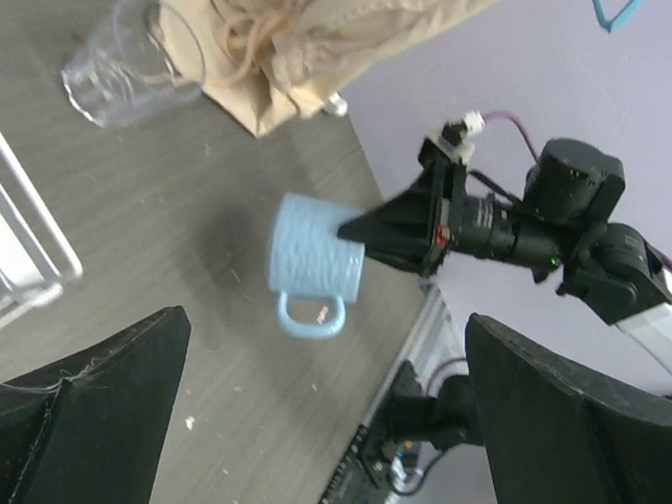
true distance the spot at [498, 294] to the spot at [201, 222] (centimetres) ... 61
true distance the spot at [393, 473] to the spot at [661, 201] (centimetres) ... 55
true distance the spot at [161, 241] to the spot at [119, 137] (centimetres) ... 10
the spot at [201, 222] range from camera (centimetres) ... 49
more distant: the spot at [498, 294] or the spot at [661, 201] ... spot at [498, 294]
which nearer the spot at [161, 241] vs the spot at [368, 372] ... spot at [161, 241]
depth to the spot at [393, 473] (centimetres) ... 68
